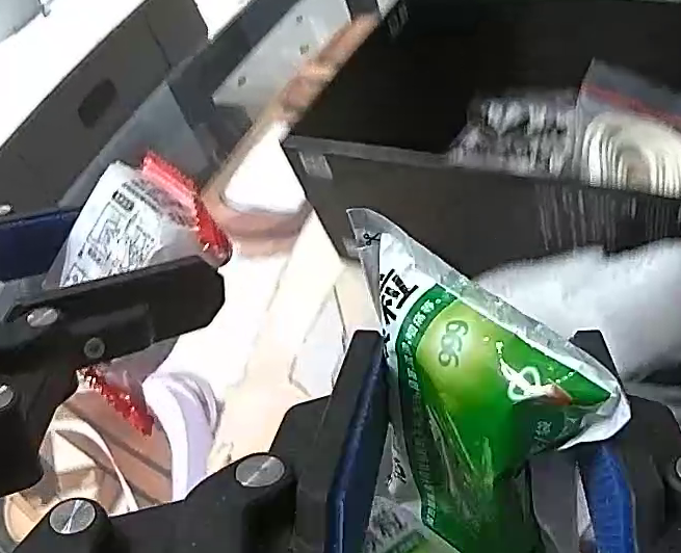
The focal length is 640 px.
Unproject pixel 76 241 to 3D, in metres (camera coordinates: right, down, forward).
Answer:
(-0.077, -0.008, 0.174)

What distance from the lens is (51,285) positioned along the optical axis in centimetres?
17.9

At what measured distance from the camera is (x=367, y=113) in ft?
0.898

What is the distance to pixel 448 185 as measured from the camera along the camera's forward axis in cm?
20.7

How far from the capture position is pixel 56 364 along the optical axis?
120 millimetres

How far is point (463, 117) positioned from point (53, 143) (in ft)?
2.255

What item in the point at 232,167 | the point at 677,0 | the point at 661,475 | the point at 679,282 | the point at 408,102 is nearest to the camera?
the point at 661,475

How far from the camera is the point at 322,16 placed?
521 mm

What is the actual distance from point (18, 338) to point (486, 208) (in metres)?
0.149

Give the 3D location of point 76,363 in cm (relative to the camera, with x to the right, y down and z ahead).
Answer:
(-5.5, 1.9, 12.4)

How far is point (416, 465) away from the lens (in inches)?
4.55

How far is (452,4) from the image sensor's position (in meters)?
0.273

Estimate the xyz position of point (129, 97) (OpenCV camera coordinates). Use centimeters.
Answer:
(-32.7, -25.6, 90.3)

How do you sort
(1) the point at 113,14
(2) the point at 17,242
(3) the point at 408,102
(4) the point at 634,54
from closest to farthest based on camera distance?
(2) the point at 17,242 → (4) the point at 634,54 → (3) the point at 408,102 → (1) the point at 113,14

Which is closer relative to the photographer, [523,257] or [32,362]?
[32,362]

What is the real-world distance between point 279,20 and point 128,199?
40.8cm

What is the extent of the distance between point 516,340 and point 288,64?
0.416 m

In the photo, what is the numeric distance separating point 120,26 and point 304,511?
0.932 m

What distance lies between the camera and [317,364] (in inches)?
10.23

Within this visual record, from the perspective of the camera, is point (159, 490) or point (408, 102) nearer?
point (159, 490)

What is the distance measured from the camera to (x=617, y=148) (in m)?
0.234

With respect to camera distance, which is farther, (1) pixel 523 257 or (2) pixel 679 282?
(1) pixel 523 257
